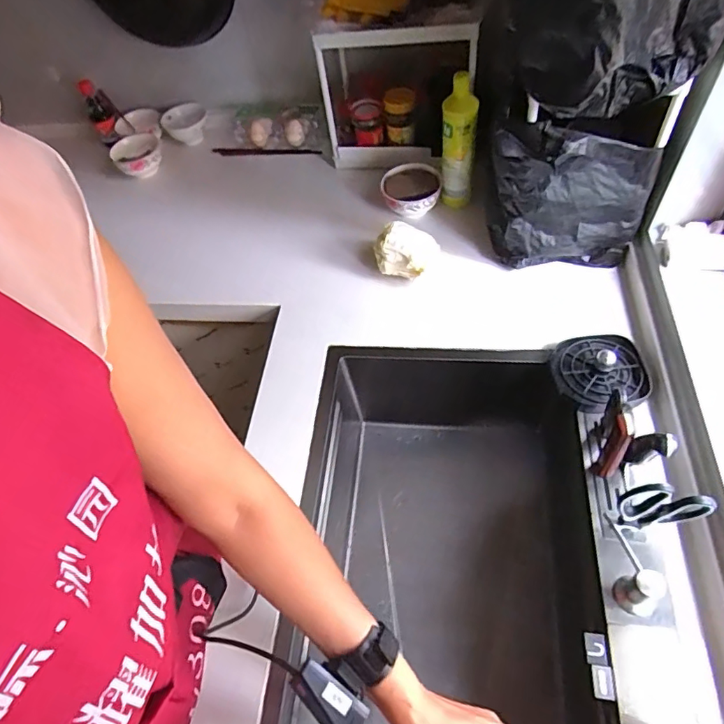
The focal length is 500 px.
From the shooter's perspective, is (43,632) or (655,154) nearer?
(43,632)

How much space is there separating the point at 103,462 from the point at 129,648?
10.2 centimetres

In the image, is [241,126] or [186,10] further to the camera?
[241,126]

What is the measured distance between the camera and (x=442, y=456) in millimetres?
939

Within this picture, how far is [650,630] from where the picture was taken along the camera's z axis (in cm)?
55.8

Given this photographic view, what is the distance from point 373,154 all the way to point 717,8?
623 mm

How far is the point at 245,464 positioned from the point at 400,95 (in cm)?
86.8

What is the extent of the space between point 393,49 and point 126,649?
3.230 feet

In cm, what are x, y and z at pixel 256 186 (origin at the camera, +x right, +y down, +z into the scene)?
(-25.0, -41.6, 117.6)

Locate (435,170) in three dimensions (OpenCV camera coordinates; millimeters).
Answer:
(144, -376, 979)

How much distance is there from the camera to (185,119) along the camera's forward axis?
119.9 cm

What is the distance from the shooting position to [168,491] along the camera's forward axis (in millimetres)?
359

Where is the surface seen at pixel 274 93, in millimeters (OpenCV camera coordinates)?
(-208, -640, 1185)

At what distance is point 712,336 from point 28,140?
2.908ft

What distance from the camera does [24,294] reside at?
0.667 feet

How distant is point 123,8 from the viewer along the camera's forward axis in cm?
105.4

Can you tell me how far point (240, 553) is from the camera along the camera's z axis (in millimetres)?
427

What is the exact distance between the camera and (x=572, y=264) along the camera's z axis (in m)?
0.868

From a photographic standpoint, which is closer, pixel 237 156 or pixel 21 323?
pixel 21 323

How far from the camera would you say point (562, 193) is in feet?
2.489

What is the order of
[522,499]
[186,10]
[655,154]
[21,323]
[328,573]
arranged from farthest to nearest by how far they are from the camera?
[186,10]
[522,499]
[655,154]
[328,573]
[21,323]

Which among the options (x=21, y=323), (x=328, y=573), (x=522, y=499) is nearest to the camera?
(x=21, y=323)

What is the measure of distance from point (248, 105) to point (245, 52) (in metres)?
0.113
